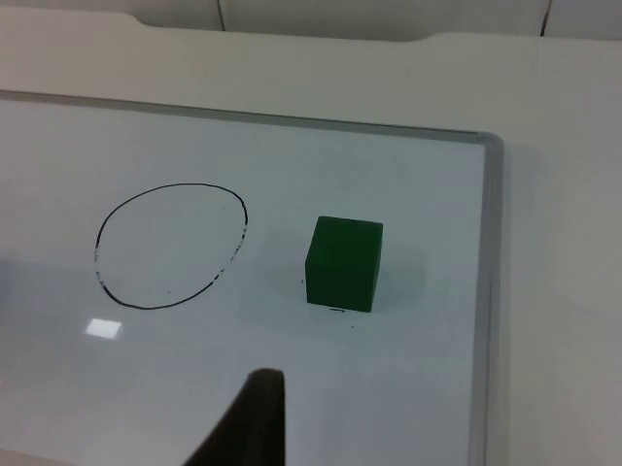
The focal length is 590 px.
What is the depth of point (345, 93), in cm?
63.3
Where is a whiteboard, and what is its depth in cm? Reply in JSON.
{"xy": [111, 382], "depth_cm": 41.6}
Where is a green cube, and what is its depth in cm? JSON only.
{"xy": [342, 264], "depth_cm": 40.8}
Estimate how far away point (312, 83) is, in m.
0.649
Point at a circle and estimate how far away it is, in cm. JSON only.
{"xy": [176, 235], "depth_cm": 50.6}
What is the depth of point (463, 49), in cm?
67.5
